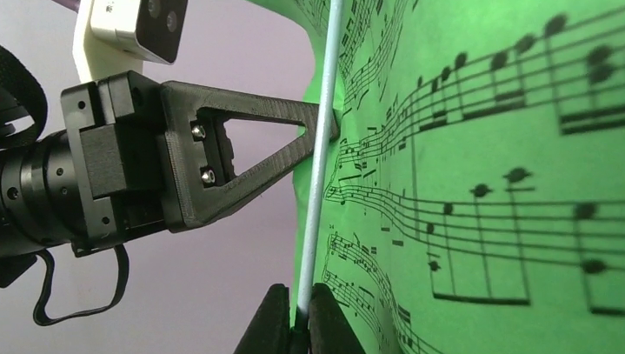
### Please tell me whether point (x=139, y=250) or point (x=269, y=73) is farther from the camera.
point (x=269, y=73)

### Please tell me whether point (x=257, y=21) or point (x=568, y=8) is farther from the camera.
point (x=257, y=21)

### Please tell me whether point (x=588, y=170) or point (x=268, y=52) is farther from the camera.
point (x=268, y=52)

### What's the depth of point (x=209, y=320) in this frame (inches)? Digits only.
22.2

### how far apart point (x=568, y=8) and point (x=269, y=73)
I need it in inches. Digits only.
21.6

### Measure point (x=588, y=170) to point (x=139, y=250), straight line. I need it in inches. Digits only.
20.5

